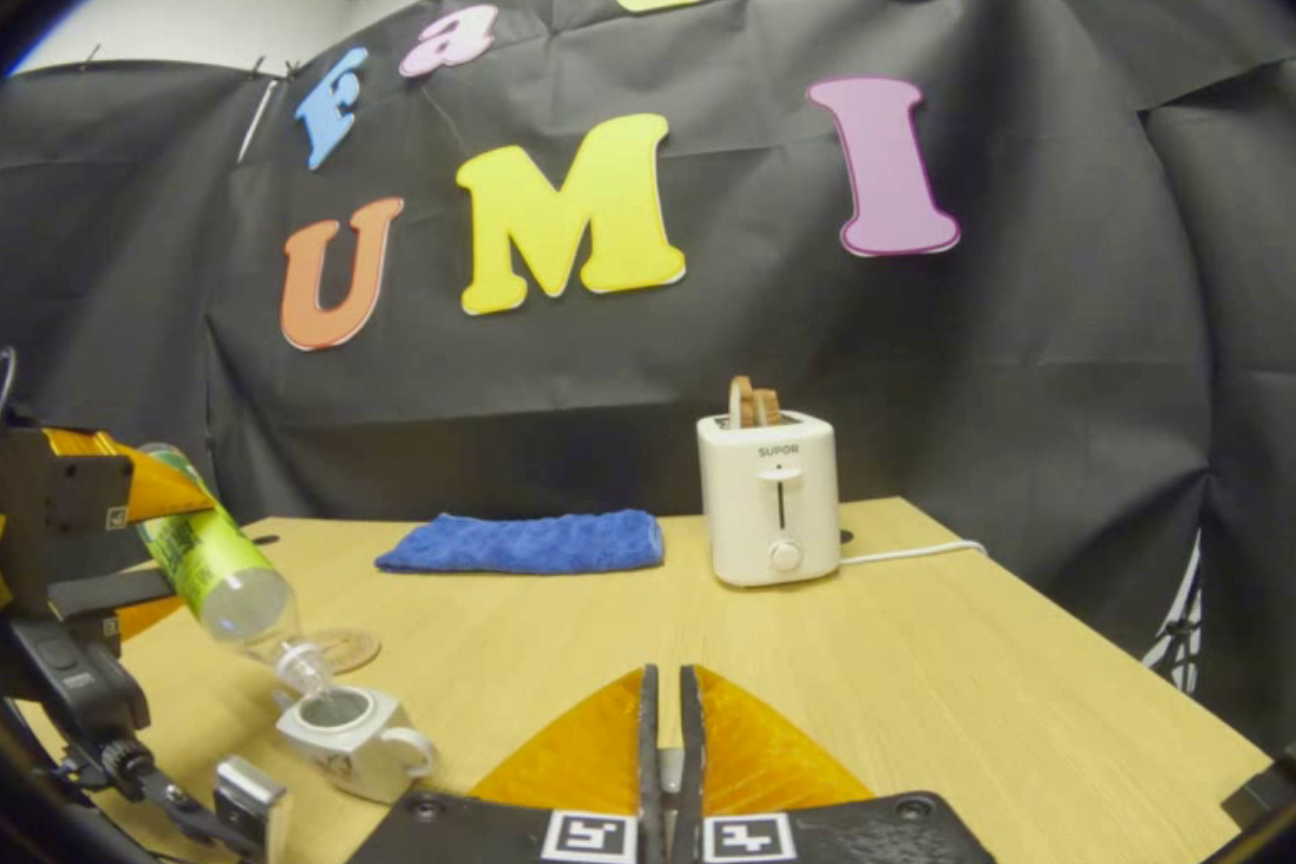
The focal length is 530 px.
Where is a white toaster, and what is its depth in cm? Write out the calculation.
Position in the image: (766, 459)
Opposite edges: (703, 503), (835, 493)
Apparent span = √((835 − 703)² + (503 − 493)²) = 132 px
Actual span ≈ 12.3 cm
Depth = focal length × actual span / apparent span = 530 × 12.3 / 132 = 49.4 cm
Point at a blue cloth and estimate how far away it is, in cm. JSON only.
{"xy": [573, 543], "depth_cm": 61.2}
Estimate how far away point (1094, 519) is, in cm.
55.3
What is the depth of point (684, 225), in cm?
67.5
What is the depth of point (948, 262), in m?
0.587
